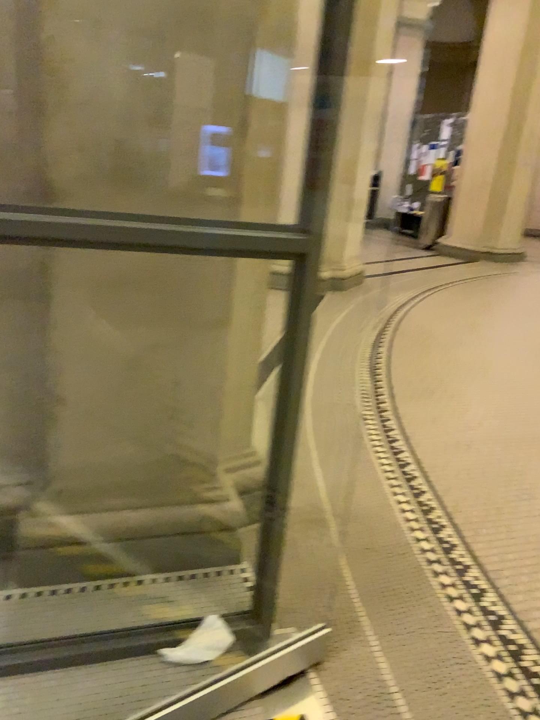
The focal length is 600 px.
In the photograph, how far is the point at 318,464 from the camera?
276cm

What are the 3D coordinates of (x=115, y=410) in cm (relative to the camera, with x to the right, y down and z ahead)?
(-48, 18, 185)

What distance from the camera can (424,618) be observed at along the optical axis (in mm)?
1864

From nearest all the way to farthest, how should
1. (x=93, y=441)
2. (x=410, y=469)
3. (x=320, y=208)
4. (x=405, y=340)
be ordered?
1. (x=320, y=208)
2. (x=93, y=441)
3. (x=410, y=469)
4. (x=405, y=340)

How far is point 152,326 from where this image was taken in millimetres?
1794

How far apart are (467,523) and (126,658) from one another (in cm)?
142

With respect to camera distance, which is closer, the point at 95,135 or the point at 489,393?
the point at 95,135

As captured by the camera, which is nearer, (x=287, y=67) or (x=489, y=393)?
(x=287, y=67)

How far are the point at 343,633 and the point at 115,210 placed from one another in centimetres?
138

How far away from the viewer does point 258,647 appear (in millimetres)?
1662

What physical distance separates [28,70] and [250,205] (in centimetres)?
71

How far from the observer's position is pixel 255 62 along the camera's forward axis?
67.4 inches

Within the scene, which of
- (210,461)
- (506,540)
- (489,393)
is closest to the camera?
(210,461)

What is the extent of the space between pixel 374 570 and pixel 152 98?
1650 millimetres

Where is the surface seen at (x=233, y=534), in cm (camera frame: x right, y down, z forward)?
(-12, 63, 205)

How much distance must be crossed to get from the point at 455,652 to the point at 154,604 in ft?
2.99

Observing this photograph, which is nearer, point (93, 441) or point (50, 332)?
point (50, 332)

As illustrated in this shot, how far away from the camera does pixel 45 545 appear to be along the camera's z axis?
6.08ft

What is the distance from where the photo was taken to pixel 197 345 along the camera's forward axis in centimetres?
186

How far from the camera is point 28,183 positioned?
5.45 feet

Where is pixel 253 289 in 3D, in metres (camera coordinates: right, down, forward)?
(-0.05, -0.22, 2.07)

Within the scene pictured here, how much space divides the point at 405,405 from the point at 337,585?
1712mm

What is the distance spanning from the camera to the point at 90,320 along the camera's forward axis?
1736 mm
